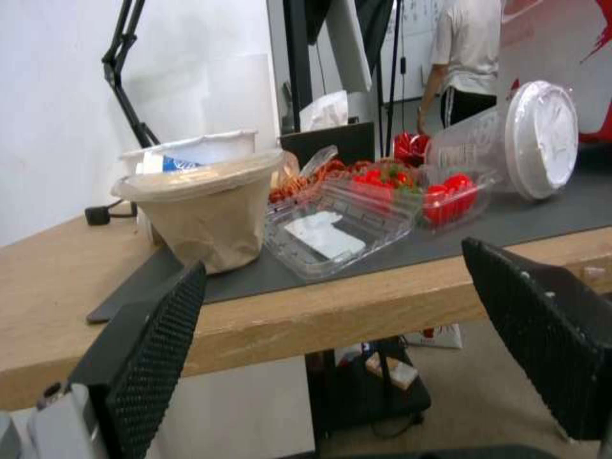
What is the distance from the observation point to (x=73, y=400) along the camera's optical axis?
62 millimetres

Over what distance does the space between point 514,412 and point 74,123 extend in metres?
1.512

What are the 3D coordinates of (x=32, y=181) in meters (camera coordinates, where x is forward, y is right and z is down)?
(0.774, -0.699, -0.106)

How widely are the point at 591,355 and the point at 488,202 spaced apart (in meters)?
0.261

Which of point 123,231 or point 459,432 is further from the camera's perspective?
point 459,432

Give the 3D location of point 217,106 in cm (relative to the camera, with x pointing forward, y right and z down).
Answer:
(75.5, -22.3, -23.8)

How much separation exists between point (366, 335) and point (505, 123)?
0.220m

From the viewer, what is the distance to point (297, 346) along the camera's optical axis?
0.194m

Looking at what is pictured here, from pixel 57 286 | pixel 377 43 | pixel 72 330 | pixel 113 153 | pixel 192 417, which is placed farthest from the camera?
pixel 377 43

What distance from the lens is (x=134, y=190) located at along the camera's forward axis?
0.197 metres

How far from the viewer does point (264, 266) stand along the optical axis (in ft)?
0.870

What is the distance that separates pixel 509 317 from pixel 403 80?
106.86 inches

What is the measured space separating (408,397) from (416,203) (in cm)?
101.2

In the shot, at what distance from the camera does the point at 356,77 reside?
137.9 centimetres

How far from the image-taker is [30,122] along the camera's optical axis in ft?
2.455

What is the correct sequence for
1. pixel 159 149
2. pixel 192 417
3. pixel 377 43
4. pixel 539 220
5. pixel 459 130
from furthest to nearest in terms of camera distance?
pixel 377 43 > pixel 192 417 > pixel 159 149 > pixel 459 130 > pixel 539 220

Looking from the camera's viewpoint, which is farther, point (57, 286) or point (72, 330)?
point (57, 286)

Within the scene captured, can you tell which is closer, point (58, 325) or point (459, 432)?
point (58, 325)

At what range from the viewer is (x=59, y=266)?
0.377 meters

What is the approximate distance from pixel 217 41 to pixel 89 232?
447mm

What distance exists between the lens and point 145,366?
7.9 cm

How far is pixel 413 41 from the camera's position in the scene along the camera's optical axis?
8.119 ft

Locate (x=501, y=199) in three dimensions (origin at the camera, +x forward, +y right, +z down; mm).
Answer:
(320, 198, -28)
